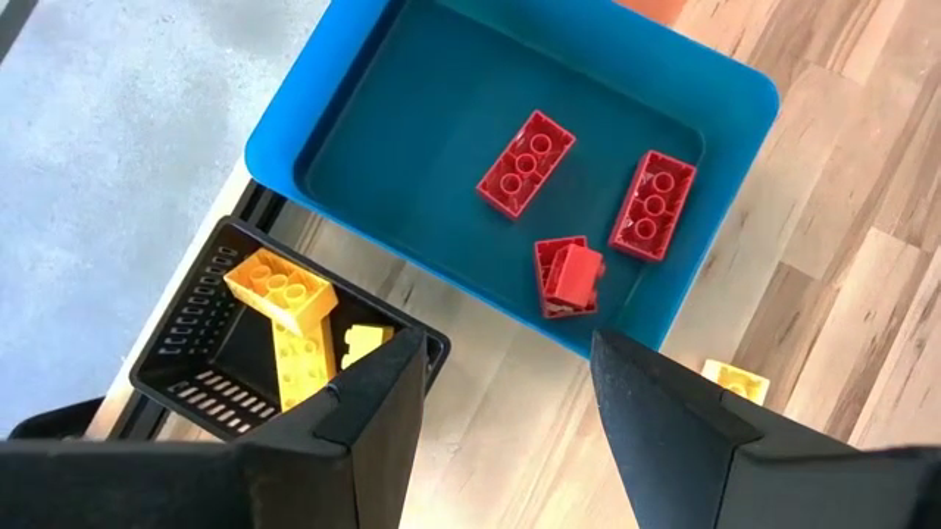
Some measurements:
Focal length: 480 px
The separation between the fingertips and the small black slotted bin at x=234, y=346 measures 27.6 centimetres.
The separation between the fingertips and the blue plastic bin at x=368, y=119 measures 27.0 centimetres.
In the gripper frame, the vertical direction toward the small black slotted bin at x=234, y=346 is down.
